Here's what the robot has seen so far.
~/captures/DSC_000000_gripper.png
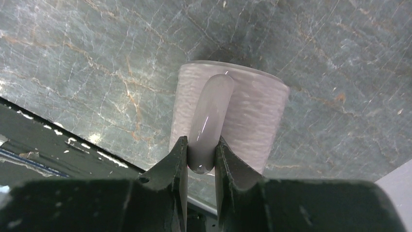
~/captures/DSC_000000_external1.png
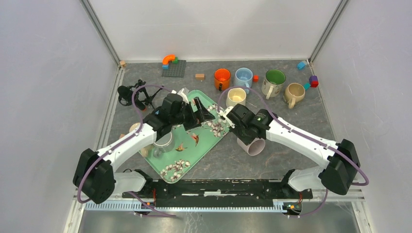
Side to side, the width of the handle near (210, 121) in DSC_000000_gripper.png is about 1.8 cm.
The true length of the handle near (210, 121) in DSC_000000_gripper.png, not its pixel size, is 6.2 cm.
